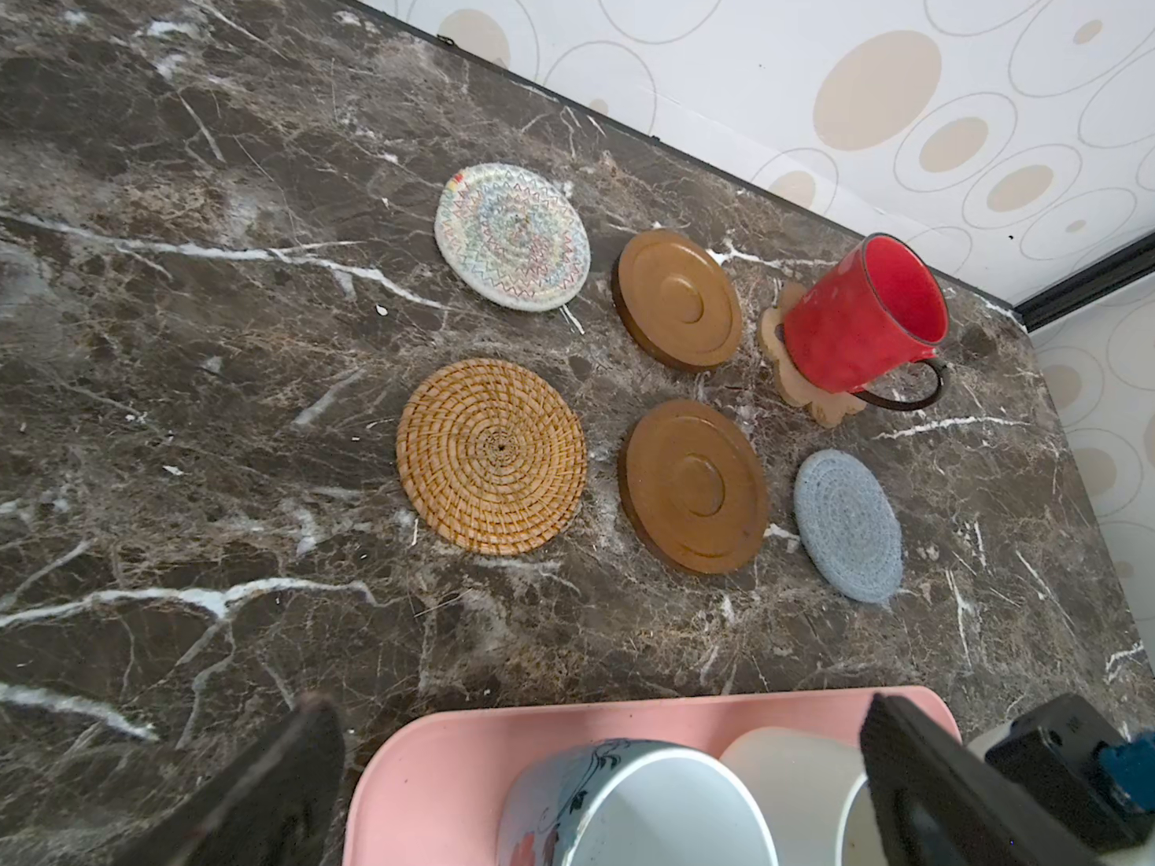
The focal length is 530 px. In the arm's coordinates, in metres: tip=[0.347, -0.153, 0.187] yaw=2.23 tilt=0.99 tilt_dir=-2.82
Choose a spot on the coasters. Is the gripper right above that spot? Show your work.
Coasters: at (492, 455)
Where the gripper would land: (425, 720)
Error right in the image ≈ 0.021 m
Error up in the image ≈ 0.122 m
Image right, in the arm's axes = (cos(yaw), sin(yaw)) = (cos(2.23), sin(2.23)) = (-0.612, 0.790)
Image up, in the arm's axes = (-sin(yaw), cos(yaw)) = (-0.790, -0.612)
Move = error right × image right + error up × image up = 0.021 × (-0.612, 0.790) + 0.122 × (-0.790, -0.612) = (-0.109, -0.058) m
Goal = tip + move = (0.347, -0.153) + (-0.109, -0.058) = (0.238, -0.211) m
Distance to move = √((-0.109)² + (-0.058)²) = 0.123 m
Lined up (within 0.02 m)? 0.123 ≥ 0.02, so no
